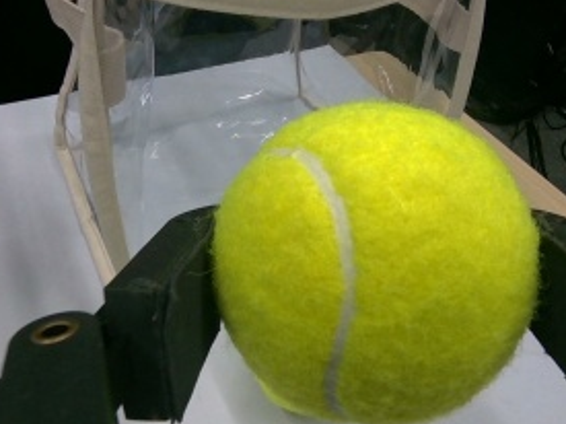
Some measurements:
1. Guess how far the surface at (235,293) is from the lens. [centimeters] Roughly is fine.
7 centimeters
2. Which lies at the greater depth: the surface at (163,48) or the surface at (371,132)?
the surface at (163,48)
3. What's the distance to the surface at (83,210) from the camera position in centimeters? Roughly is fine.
36 centimeters
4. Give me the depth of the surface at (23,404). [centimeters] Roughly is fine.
5 centimeters
